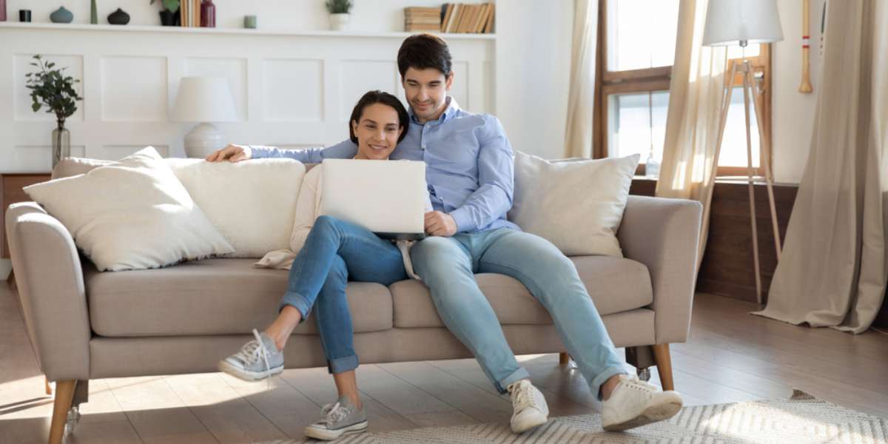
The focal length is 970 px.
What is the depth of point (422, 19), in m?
6.164
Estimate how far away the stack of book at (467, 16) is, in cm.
624.2
